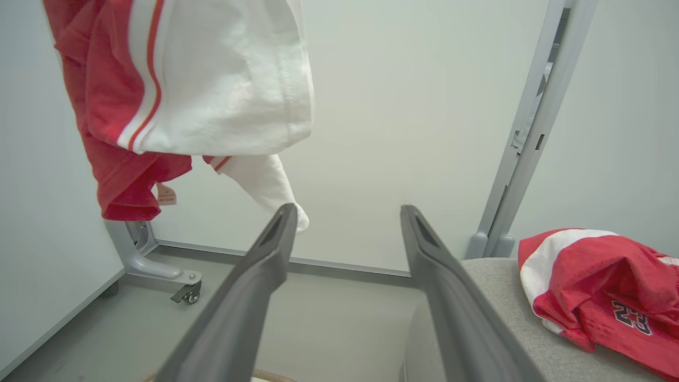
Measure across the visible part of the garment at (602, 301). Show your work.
Real size ~ 12.1 cm
Edge pixels: (585, 349), (626, 237)
Apparent size = sqrt((626 - 585)**2 + (349 - 237)**2) = 119 px
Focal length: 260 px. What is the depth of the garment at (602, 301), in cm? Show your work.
Depth = focal length * real size / apparent size = 260 * 12.1 / 119 = 26.4 cm
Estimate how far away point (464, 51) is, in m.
0.521
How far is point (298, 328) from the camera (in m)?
0.663
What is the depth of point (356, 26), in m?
0.522
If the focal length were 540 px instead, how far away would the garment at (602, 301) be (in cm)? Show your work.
Depth = focal length * real size / apparent size = 540 * 12.1 / 119 = 54.9 cm
